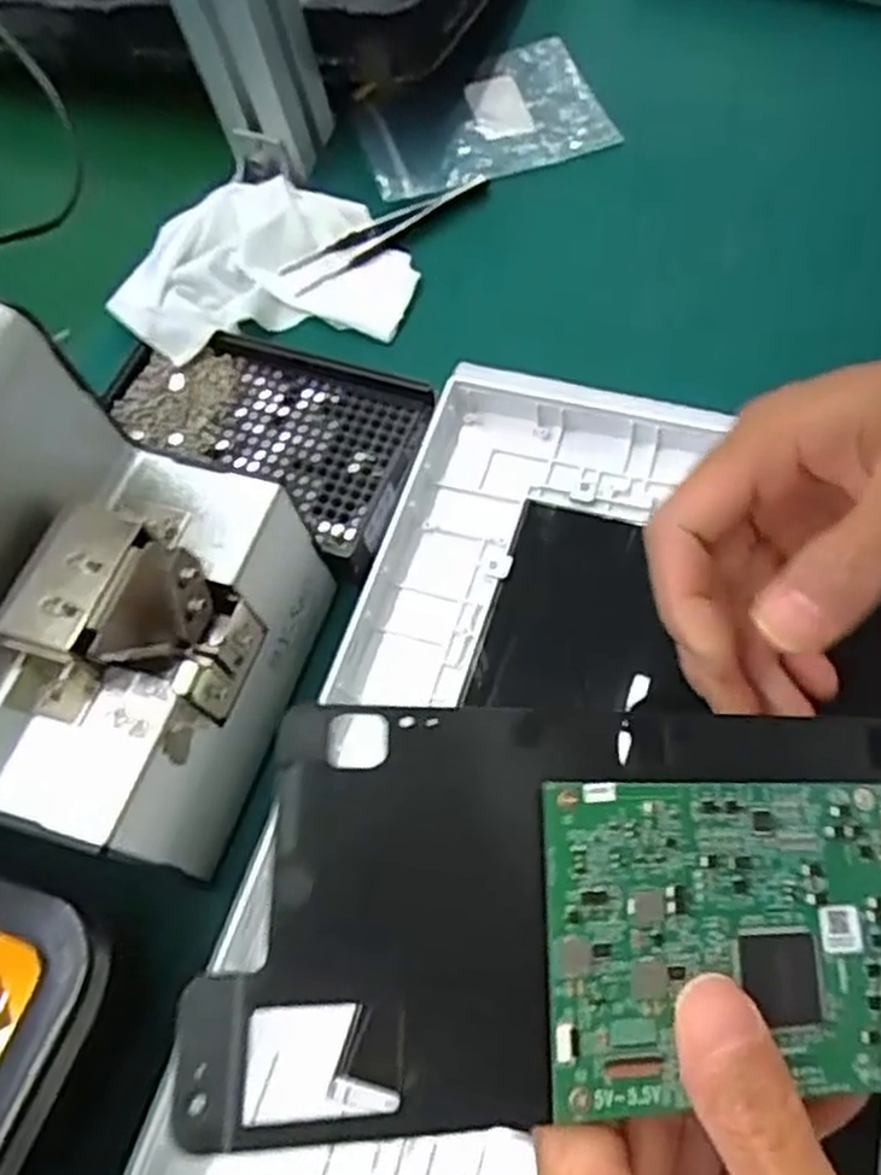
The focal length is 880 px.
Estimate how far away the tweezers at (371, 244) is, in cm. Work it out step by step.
Edges: (285, 277), (479, 175)
Physical span across the line of sight ≈ 10.9 cm
Span in the image = √((479 − 285)² + (277 − 175)²) = 219 px
Distance from the camera = focal length × physical span ÷ span in the image = 880 × 10.9 ÷ 219 = 43.8 cm
